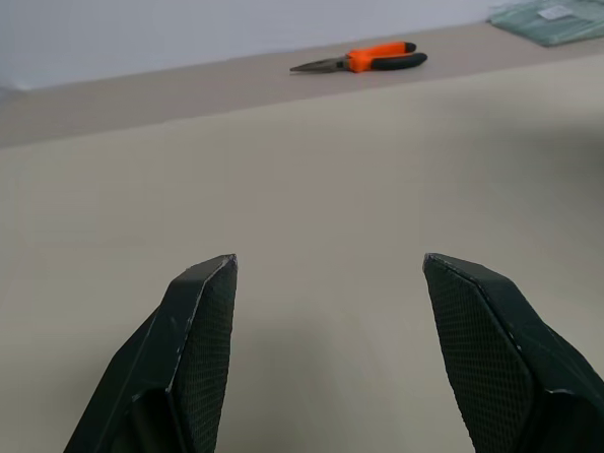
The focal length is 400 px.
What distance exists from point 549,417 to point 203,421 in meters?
0.054

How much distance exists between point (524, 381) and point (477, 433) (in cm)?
2.1

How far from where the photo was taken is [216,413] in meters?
0.075

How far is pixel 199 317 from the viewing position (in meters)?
0.070

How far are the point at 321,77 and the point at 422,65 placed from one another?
0.121m

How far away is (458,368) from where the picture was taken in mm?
83

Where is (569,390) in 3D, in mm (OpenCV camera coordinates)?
(38, 24, 57)

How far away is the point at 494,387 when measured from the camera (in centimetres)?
6.8

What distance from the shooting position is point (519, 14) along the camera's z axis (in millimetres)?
552

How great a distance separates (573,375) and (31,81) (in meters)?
0.669

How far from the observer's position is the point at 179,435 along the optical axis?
0.196ft

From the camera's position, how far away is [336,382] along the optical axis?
115 millimetres

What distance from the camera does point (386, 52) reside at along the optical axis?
488mm

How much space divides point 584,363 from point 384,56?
18.84 inches

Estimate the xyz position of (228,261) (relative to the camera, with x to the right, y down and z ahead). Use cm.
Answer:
(-1.7, 0.8, 9.3)

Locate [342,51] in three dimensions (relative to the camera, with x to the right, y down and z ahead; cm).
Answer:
(5.5, -23.8, 54.7)

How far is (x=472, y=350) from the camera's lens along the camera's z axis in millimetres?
76
